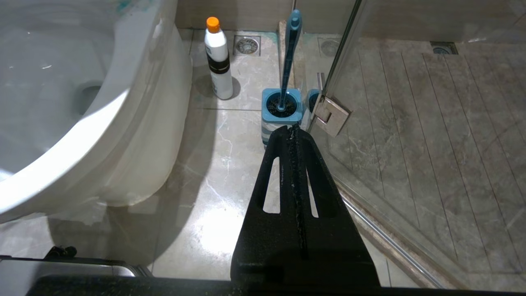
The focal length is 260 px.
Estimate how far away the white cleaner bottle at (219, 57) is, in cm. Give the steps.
Real size ≈ 5.5 cm
Edge pixels: (208, 59), (228, 56)
Apparent size = sqrt((228 - 208)^2 + (59 - 56)^2) = 20 px
Depth = focal length * real size / apparent size = 260 * 5.5 / 20 = 71.5 cm
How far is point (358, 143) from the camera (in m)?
0.50
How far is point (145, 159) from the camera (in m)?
0.56
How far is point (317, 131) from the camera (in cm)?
55.7
